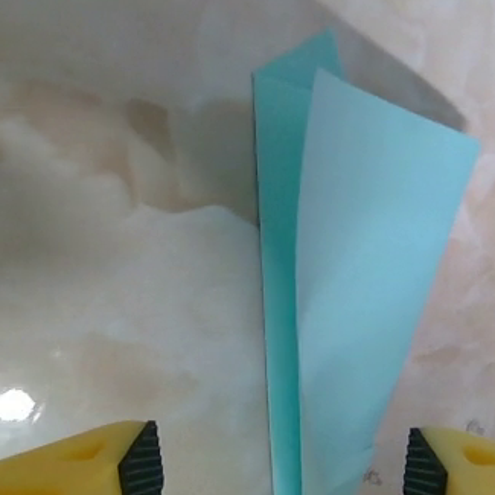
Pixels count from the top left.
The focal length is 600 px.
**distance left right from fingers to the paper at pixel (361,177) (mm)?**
Right: 19 mm.

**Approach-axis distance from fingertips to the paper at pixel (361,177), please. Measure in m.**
0.073 m.

